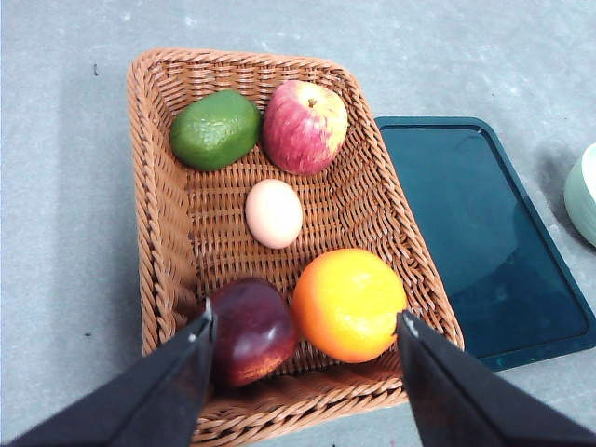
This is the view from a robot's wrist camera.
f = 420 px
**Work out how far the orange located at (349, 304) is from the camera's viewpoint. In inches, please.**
approximately 10.6 in

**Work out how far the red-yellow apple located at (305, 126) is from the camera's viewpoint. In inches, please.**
approximately 13.0 in

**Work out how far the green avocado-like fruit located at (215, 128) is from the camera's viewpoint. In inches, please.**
approximately 12.7 in

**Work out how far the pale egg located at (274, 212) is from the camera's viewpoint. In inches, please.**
approximately 12.5 in

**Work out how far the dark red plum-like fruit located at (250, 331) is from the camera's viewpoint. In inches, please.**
approximately 9.6 in

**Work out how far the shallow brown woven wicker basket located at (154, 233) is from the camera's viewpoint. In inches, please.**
approximately 10.4 in

